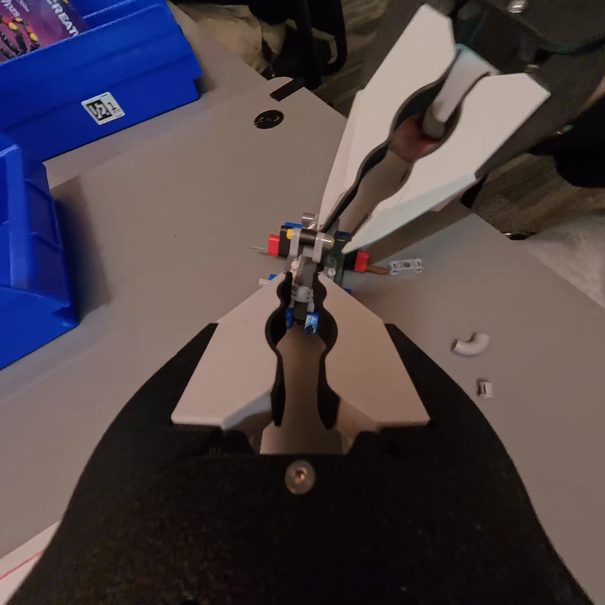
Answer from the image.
Relative to the camera, the grey table at (x=164, y=212) sits at a depth of 25 centimeters.
Relative to the camera, the small bush at (x=484, y=388) sits at a depth of 14 centimeters.
Relative to the camera, the spot at (x=405, y=114) sits at a depth of 12 centimeters.
Relative to the camera, the brick model at (x=308, y=242) sits at a depth of 13 centimeters.
Relative to the camera, the grey connector at (x=406, y=266) sits at a depth of 18 centimeters.
Relative to the camera, the spot at (x=191, y=151) sits at a depth of 29 centimeters.
The range from the camera to the spot at (x=71, y=551) is 4 centimeters.
The distance from the camera to the spot at (x=583, y=100) comes out to 10 centimeters.
